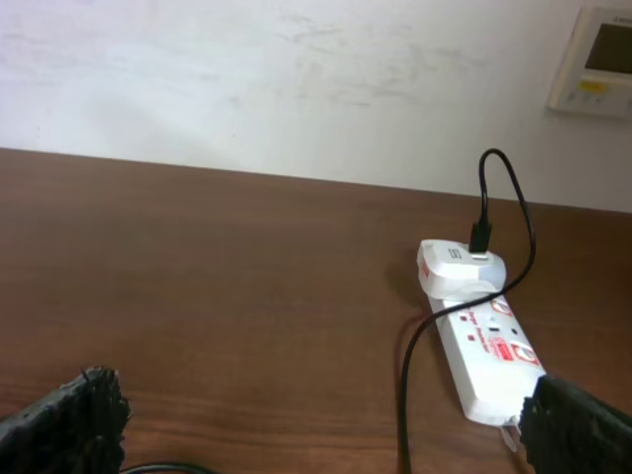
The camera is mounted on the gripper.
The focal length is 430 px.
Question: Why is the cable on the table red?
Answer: It isn't red; it's black.

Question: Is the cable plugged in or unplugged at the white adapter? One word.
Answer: Plugged

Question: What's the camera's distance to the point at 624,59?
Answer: 0.524m

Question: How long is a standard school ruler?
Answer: About 30 cm (12 inches).

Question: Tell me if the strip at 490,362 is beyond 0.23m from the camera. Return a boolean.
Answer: true

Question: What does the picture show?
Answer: A white power strip with an adapter and a black cable plugged into it lies on a brown wooden surface against a white wall, with part of a control panel on the wall and dark gripper fingers at the bottom edges.

